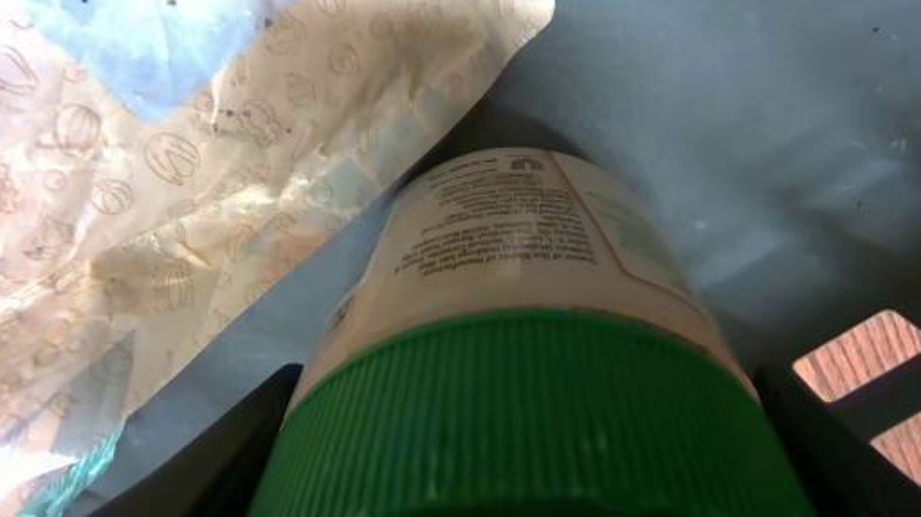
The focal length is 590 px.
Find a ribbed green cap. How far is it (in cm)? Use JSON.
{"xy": [518, 411], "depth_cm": 5.4}
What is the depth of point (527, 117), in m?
0.128
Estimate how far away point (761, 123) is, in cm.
13.5
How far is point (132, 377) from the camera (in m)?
0.090
